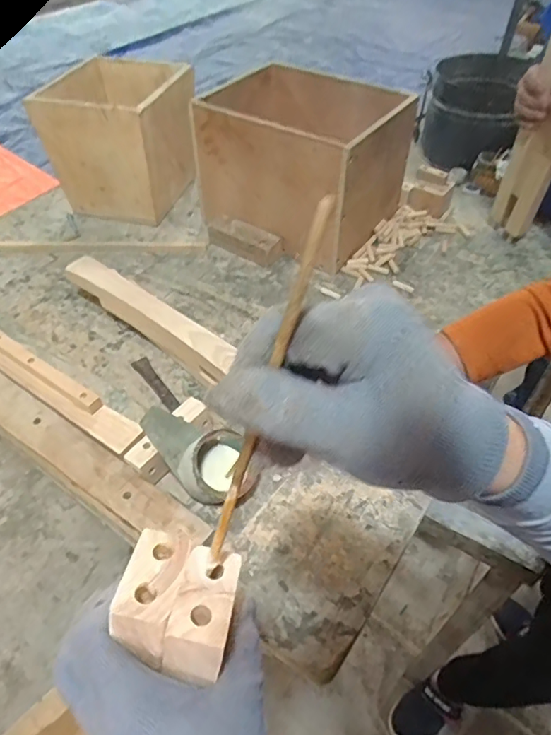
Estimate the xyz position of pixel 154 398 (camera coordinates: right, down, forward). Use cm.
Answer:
(-17.6, 4.6, 73.1)

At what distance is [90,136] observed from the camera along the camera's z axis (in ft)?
2.994

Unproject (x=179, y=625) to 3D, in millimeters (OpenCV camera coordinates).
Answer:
(-44, 118, 230)

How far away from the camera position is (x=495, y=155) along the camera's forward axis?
97.76 inches

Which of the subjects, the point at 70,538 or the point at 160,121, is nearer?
the point at 160,121

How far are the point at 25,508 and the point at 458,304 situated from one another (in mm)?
1305

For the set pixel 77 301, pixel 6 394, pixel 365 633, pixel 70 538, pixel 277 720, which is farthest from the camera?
pixel 70 538

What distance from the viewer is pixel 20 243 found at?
3.329 ft

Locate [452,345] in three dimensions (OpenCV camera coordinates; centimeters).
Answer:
(19.4, -2.4, 55.1)

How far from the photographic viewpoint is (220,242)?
0.980m

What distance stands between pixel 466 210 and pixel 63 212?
0.868m

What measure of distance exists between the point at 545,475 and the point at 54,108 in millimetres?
982

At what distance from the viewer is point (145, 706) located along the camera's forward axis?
0.234 meters

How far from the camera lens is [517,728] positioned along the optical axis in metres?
1.096

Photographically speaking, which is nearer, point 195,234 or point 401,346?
point 401,346

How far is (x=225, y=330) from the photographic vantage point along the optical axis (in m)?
0.834

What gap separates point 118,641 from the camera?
9.61 inches

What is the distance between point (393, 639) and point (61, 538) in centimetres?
92.0

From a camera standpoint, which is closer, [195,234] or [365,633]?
[195,234]

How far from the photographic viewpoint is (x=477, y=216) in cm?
105.7

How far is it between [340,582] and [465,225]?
78.6 centimetres

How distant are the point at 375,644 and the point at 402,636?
0.072 m

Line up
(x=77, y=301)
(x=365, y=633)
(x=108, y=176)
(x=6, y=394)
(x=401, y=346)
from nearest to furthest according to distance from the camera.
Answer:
1. (x=401, y=346)
2. (x=6, y=394)
3. (x=77, y=301)
4. (x=108, y=176)
5. (x=365, y=633)
